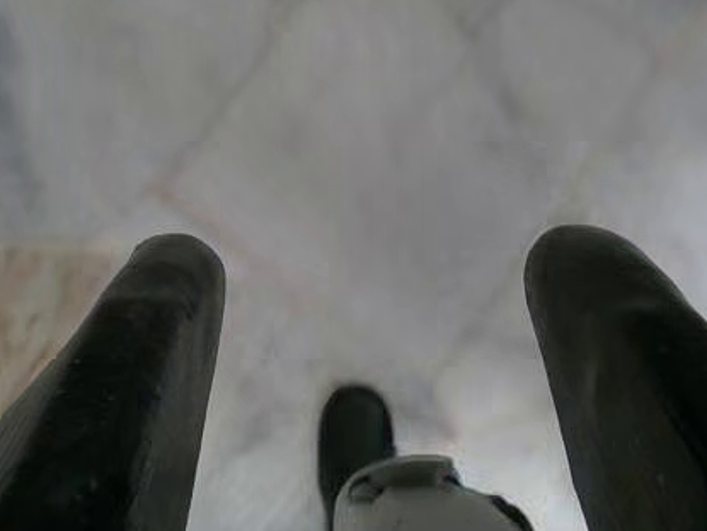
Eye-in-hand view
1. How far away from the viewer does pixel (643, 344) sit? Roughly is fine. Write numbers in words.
three inches
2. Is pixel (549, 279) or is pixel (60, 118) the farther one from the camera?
pixel (60, 118)
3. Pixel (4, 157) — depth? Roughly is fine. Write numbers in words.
twenty-five inches
